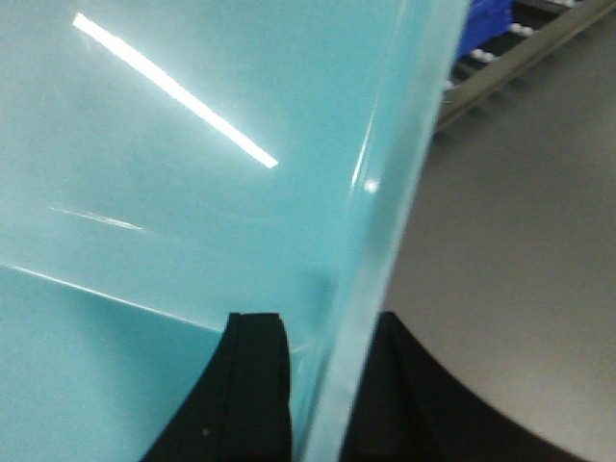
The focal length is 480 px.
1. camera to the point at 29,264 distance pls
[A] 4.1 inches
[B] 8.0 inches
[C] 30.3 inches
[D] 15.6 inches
B
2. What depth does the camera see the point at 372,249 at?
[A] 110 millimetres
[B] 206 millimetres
A
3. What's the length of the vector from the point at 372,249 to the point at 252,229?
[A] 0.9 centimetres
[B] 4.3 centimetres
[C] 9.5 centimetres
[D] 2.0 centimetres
C
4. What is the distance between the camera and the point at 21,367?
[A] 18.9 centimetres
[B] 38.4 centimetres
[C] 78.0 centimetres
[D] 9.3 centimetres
A
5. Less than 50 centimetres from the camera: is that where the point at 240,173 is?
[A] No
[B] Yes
B
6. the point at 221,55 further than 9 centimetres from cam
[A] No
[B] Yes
B
